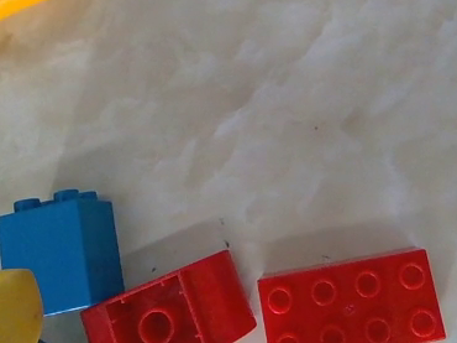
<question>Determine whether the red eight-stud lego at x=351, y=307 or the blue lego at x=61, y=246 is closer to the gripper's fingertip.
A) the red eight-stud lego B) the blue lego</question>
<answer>A</answer>
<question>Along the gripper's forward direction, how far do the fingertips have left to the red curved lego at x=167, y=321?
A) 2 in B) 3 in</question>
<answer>A</answer>
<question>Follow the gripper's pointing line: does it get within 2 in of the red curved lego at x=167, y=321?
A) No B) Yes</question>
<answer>A</answer>
